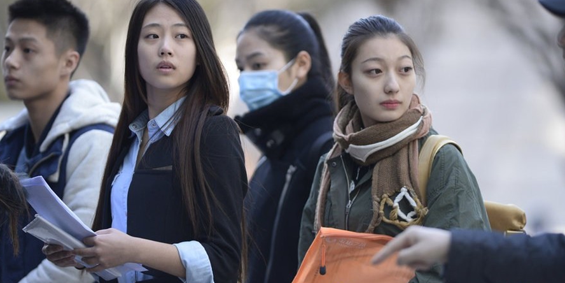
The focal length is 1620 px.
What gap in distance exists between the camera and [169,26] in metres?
6.15

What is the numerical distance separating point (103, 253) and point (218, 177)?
2.04ft

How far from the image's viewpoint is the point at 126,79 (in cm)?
653

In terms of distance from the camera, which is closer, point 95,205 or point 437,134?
point 437,134

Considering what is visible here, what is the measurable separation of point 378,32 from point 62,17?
9.30 feet

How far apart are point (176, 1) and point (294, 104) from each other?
8.48 ft

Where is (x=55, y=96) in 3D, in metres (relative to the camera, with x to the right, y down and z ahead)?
(-1.23, -0.24, 8.75)

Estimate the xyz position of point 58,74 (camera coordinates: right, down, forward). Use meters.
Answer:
(-1.22, -0.36, 8.79)

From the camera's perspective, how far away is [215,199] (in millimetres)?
5639

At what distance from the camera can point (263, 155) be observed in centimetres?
948

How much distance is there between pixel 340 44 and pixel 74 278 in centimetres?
160

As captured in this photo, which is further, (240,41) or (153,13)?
(240,41)

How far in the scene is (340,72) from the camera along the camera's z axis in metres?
7.01

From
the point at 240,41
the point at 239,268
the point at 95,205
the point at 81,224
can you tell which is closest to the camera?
the point at 81,224

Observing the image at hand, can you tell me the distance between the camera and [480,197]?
5.95 metres

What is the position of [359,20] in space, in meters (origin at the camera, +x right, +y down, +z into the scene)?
(0.33, -0.51, 6.88)

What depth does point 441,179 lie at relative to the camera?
5.90m

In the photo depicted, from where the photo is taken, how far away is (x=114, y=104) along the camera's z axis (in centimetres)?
869

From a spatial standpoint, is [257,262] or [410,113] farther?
[257,262]

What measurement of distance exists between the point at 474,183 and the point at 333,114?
2.89 metres

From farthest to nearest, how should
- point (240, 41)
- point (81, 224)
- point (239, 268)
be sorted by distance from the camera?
point (240, 41), point (239, 268), point (81, 224)

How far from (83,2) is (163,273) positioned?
20.7 m

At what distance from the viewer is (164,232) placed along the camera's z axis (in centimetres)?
575
